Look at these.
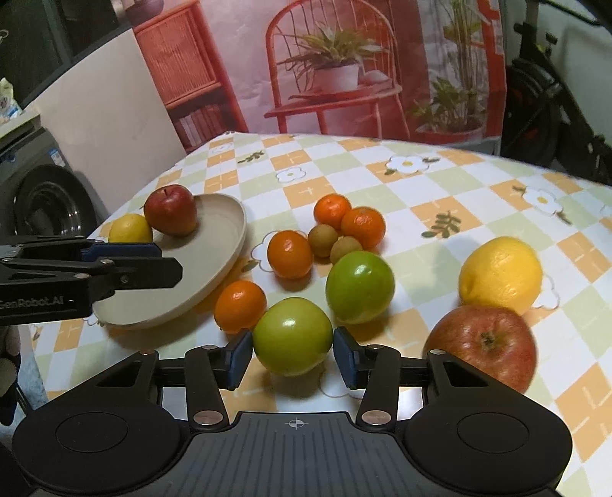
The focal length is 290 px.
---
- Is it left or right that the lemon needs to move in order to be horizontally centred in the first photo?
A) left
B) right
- A)
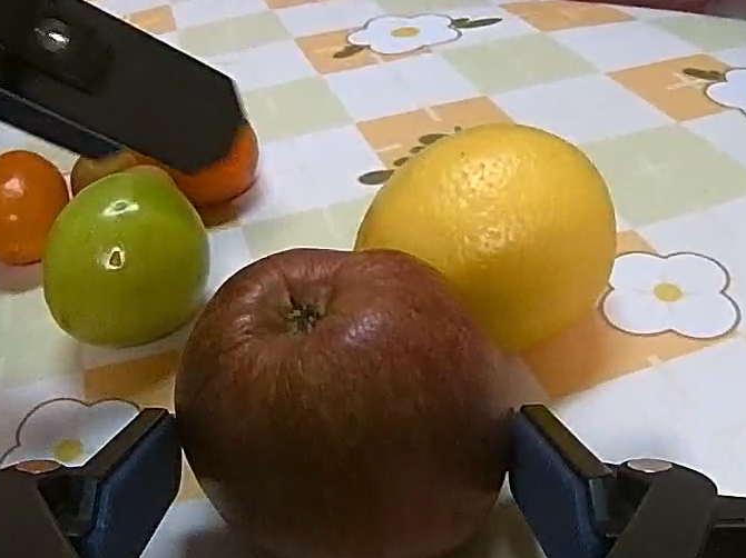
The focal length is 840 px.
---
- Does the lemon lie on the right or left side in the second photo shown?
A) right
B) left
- A)
